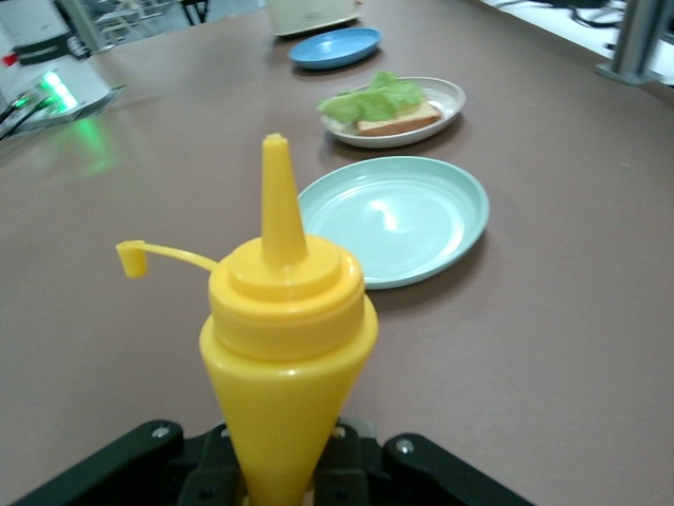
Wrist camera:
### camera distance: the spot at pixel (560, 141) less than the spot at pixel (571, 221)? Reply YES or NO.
NO

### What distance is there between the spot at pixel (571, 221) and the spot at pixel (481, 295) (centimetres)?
12.5

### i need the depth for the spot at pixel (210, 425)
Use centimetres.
29.3

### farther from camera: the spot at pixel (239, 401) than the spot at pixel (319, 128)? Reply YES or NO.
NO

